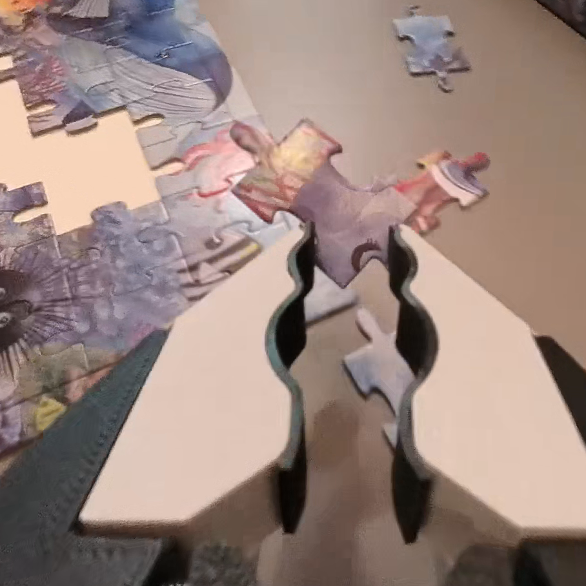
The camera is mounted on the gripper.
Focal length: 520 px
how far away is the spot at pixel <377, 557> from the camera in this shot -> Its depth is about 17.1cm.
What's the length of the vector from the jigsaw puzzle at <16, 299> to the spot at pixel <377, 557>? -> I get 17.3cm.
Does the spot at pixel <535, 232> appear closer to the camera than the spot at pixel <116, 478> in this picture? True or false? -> false
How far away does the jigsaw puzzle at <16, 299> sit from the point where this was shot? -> Roughly 22.9cm from the viewpoint.
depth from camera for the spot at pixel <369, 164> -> Close to 24.9cm.
